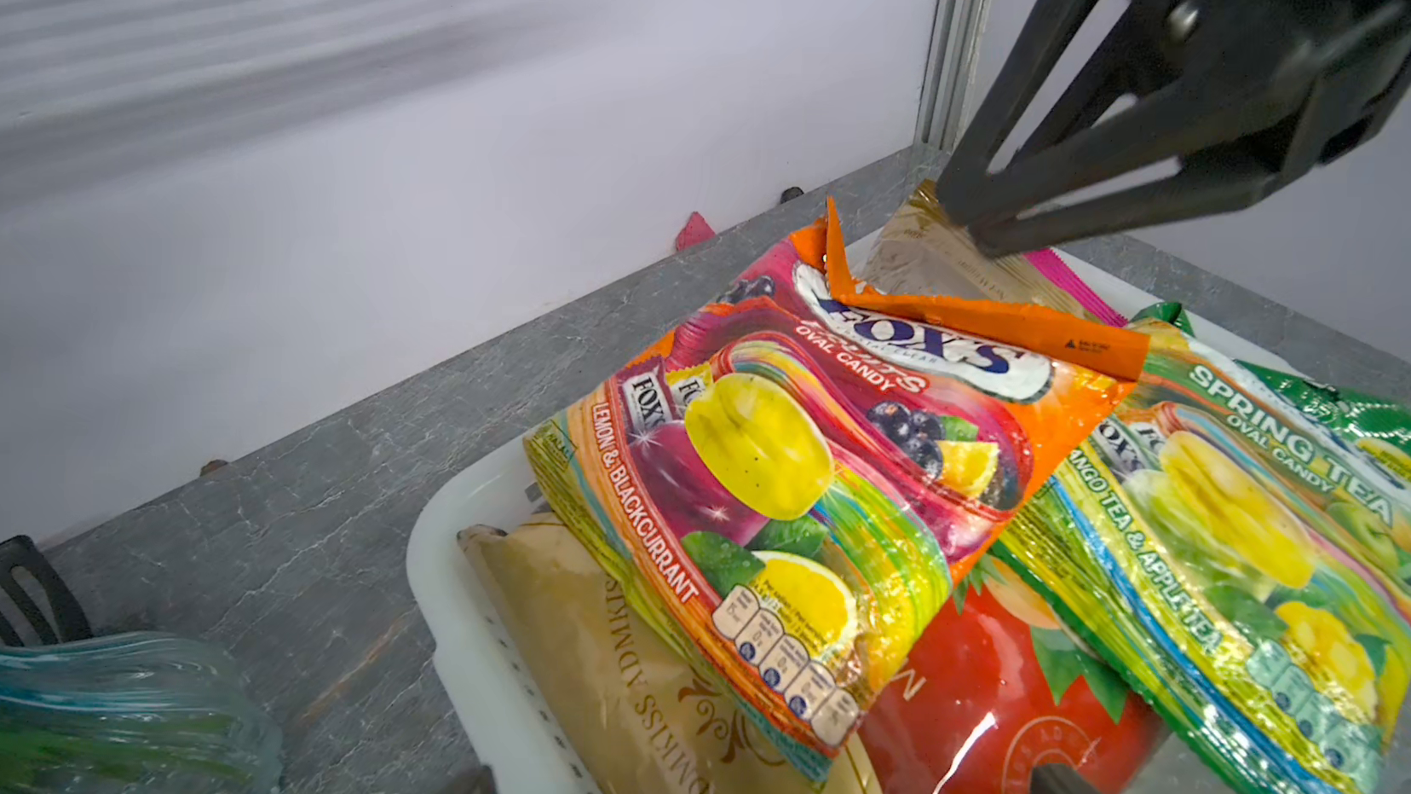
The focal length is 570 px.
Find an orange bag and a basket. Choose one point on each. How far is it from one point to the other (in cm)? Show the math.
Orange bag: at (814, 460), depth ≈ 16.2 cm
Basket: at (426, 576), depth ≈ 20.5 cm
Offset in the image plane ≈ 13.9 cm
Depth offset = 20.5 - 16.2 = 4.3 cm
Straight-line distance = sqrt(offset in the image plane^2 + depth offset^2) = sqrt(13.9^2 + 4.3^2) = 14.5 cm
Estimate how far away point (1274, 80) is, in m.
0.110
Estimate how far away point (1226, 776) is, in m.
0.158
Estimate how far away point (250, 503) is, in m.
0.356
